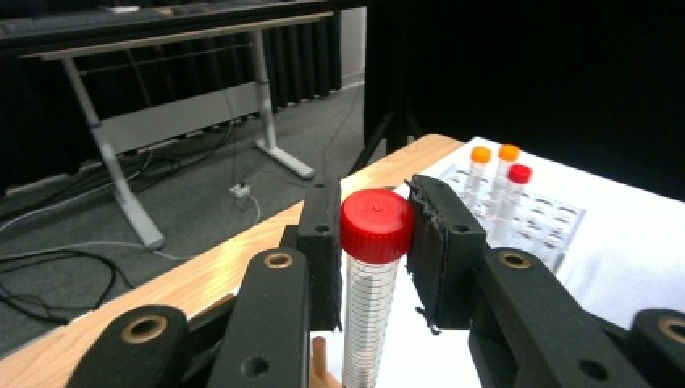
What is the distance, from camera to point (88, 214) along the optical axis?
4.999 ft

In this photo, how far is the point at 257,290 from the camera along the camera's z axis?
0.199ft

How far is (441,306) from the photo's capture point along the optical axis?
77 millimetres

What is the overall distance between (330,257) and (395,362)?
27.2 centimetres

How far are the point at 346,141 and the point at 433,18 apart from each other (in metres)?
0.936

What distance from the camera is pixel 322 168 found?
1.821m

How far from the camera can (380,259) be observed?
0.085 m

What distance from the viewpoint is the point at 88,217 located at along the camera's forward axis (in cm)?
150.3

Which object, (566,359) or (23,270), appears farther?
(23,270)

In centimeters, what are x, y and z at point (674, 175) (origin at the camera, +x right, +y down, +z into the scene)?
(81.0, -4.7, 85.0)

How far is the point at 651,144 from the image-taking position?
858 mm

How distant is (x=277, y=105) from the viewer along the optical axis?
2433 millimetres

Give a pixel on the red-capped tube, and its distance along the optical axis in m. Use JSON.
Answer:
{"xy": [372, 275], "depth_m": 0.091}

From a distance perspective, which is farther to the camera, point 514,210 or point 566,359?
point 514,210

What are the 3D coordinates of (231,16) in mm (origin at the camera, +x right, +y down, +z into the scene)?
(-333, -534, 1048)

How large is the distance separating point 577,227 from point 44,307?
1.464 m

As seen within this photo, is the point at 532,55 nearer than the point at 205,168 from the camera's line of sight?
Yes

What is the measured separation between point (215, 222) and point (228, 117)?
1.891 ft
